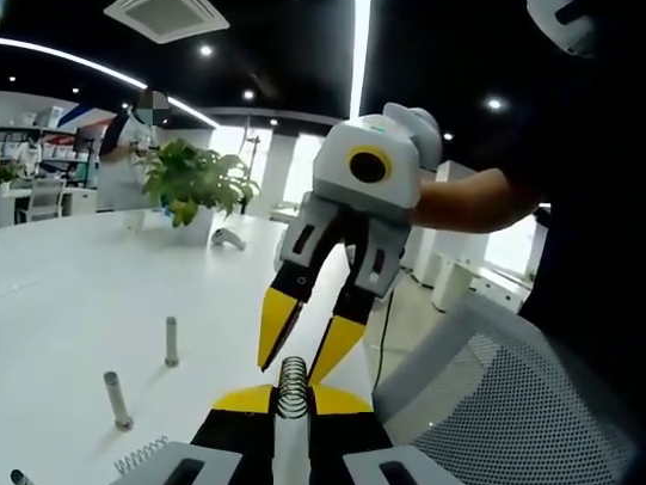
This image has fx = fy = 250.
Estimate the distance from the camera to the spring at <293, 382>. Use inches. Roughly is fine. Tell me briefly.
Estimated at 4 inches.
Judge whether the point at <324, 69> lies more than 90 inches away from the camera. Answer yes or no.
Yes
Which is farther from the spot the photo was taken from, the point at <284, 277> or the point at <194, 390>? Tell me briefly.
I think the point at <194, 390>.
What's the depth to the point at <299, 344>, in inches? Roughly is fine. Tell me briefly.
Depth: 13 inches.
As seen in the photo, which lies farther from the camera: the point at <314, 116> or the point at <348, 177>? Tell me briefly.
That would be the point at <314, 116>.
From where this photo was taken, how far away is the point at <375, 66>, in inches? Roughly is fine. Tell me briefly.
Approximately 109 inches.
how far is the point at <284, 277> from the point at <375, 66> in real life
Use inches. Roughly is fine. Tell me briefly.
They're about 144 inches apart.
